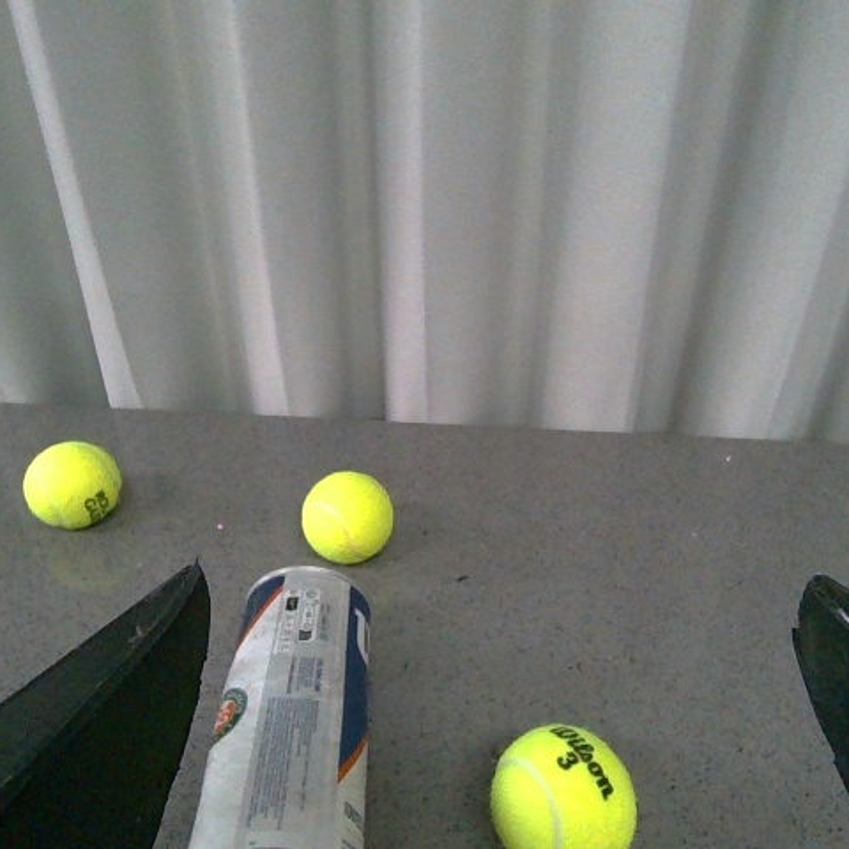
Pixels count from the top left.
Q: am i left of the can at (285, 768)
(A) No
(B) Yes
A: A
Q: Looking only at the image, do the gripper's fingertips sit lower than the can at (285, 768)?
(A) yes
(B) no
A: B
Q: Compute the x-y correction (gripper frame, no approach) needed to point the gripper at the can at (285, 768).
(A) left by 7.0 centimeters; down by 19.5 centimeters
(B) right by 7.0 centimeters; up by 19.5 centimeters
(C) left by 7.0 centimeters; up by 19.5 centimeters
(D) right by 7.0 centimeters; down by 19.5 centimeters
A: A
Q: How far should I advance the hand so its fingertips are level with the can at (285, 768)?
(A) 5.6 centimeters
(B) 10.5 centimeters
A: B
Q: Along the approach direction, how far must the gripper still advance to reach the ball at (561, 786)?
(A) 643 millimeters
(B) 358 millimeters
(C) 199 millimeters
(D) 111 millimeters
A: D
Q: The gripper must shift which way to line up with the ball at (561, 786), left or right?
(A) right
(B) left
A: A
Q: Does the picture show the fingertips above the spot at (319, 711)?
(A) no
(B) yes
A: B
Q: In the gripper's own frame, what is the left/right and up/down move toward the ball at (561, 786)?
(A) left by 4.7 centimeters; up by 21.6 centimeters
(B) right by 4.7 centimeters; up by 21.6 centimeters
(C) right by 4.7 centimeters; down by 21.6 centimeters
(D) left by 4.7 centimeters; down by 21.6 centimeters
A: C
